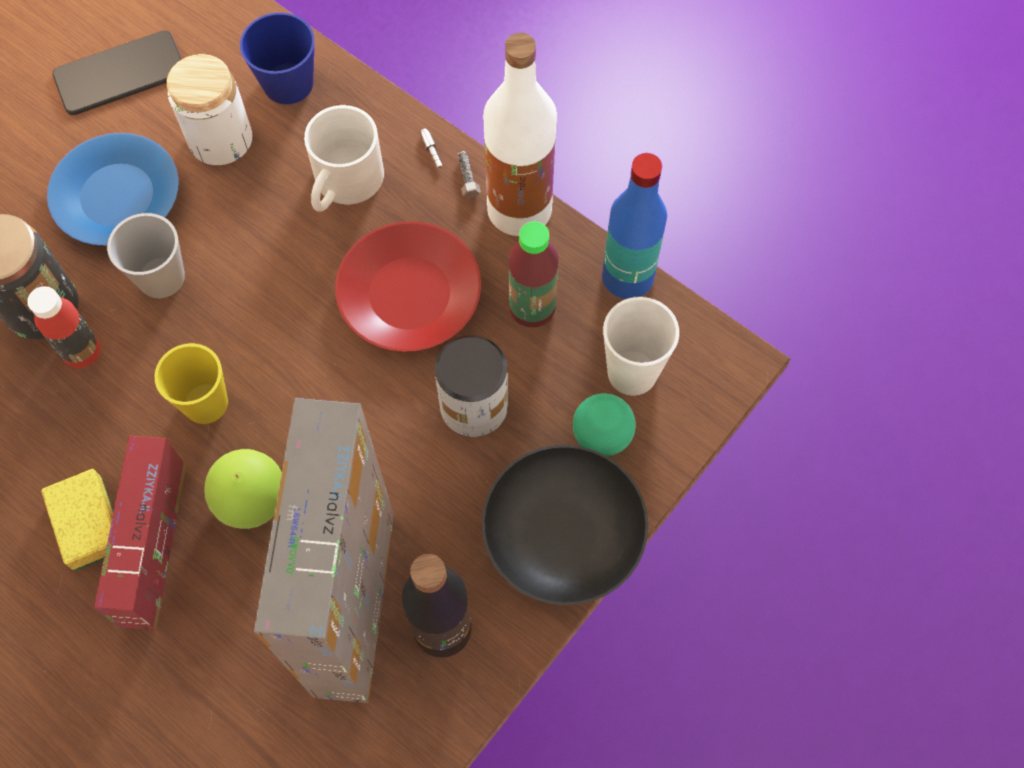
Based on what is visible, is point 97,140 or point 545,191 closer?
point 545,191

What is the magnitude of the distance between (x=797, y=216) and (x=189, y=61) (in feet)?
4.348

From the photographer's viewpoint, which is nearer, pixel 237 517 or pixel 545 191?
pixel 237 517

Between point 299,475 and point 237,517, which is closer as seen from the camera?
point 299,475

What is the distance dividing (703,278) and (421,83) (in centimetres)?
68.9

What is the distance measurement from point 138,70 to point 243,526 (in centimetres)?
61.9

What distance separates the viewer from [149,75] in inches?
61.46

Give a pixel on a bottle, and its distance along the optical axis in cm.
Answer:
[519, 142], 130.7 cm

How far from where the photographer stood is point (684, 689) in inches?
81.07

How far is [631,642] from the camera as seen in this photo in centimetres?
208.9

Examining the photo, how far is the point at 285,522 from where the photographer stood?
3.343 ft

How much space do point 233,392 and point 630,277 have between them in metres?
0.456

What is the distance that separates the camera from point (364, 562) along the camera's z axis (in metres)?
1.162

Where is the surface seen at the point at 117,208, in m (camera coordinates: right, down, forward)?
(-0.463, -0.206, 1.493)

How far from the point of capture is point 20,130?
154.0cm

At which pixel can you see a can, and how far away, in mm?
[472, 385], 1288 mm

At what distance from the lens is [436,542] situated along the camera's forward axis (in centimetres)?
133.8

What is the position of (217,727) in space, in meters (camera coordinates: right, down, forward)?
(-0.293, 0.341, 1.265)

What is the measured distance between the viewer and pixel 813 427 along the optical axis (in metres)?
2.235
